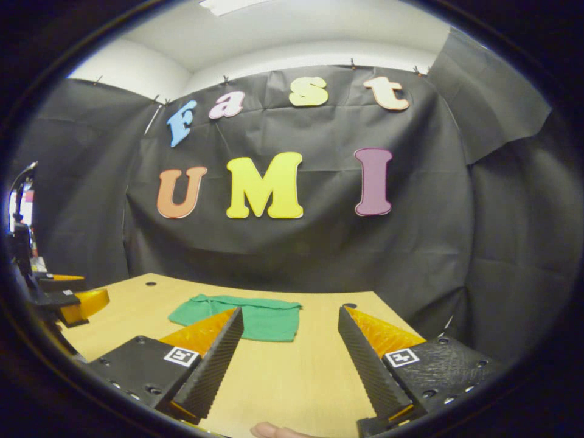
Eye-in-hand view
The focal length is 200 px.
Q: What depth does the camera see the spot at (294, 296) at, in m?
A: 0.718 m
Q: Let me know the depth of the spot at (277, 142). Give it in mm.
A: 830 mm
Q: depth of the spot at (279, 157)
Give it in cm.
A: 82.2 cm
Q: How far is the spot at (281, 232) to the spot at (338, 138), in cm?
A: 51.5 cm
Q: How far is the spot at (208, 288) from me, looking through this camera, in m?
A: 0.758 m
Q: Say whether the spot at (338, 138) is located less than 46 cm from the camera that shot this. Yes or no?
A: no
